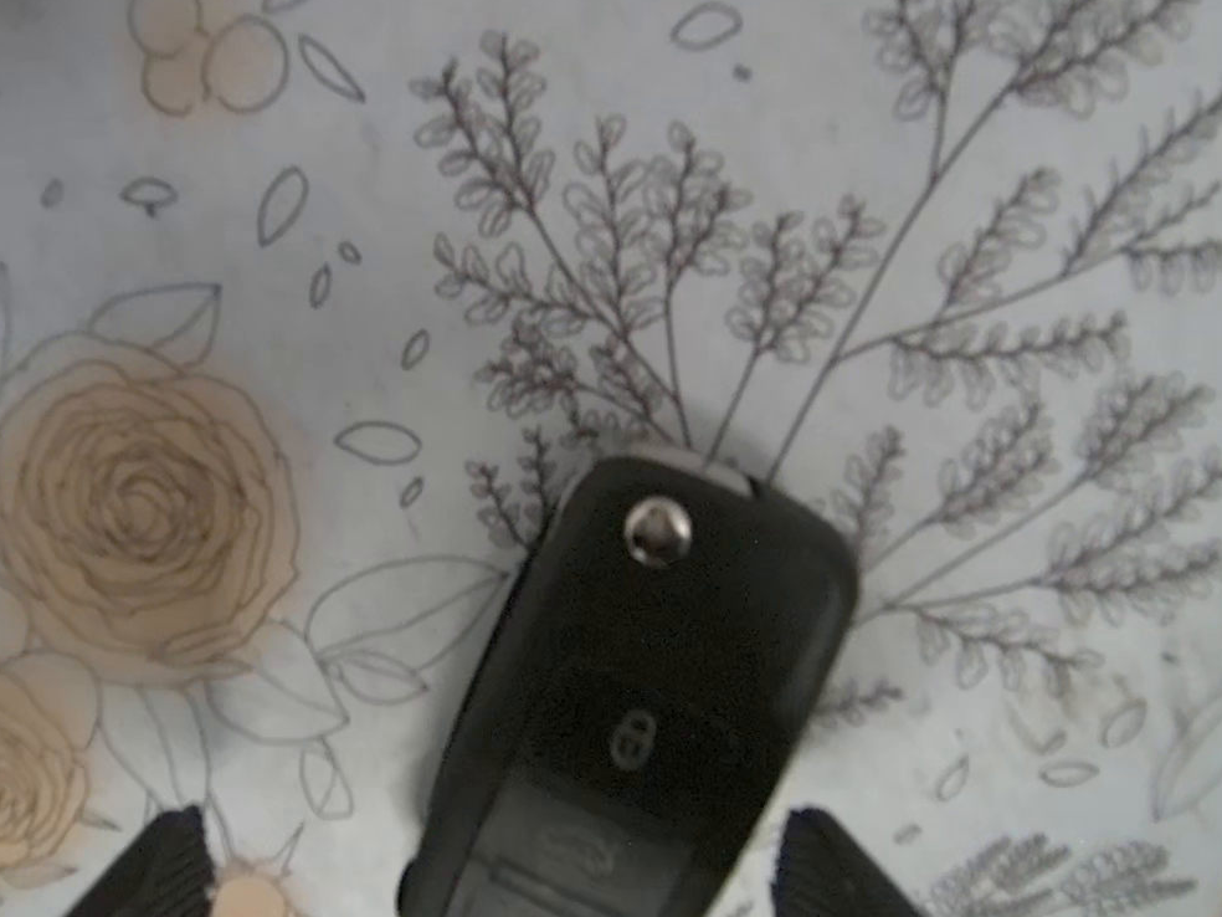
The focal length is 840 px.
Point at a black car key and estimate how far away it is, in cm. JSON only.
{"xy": [679, 610], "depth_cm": 8.4}
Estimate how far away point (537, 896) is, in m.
0.092
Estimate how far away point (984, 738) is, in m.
0.104
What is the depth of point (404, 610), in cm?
10.3
